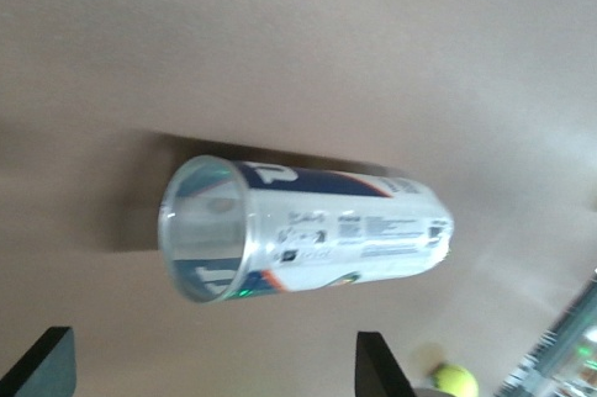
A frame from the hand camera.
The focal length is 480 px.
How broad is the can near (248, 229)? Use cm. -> 7 centimeters.
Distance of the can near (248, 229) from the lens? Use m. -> 0.23 meters.
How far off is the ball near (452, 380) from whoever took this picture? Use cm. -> 77 centimeters.
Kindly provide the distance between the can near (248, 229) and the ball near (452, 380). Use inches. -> 28 inches.
